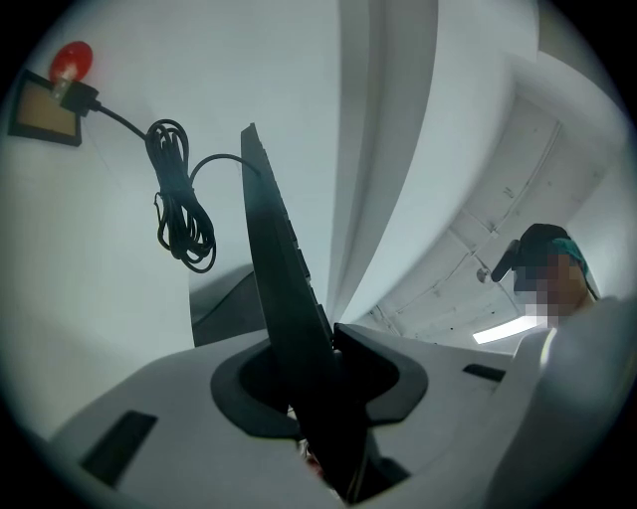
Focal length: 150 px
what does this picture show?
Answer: a wrist camera view of a gripper holding a dark keyboard-like object with a coiled black cable, with a person in a cap off to the right.
checking depth order, the spot at (283, 268) or the surface at (318, 354) nearer the camera?
Answer: The surface at (318, 354).
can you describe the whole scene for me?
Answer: a fisheye view shows a dark, slim object that looks like a keyboard held in black gripper jaws, with a bundled black cable coming off it. a rounded red object and a small dark-edged square sit against the pale surface at the upper left. on the right, a person in a dark cap with a blurred-out face is seen below a white ceiling with a bright light.
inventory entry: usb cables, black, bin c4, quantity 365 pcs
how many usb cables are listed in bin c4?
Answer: 365 pcs
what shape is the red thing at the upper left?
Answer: it's rounded, a bit like an egg.
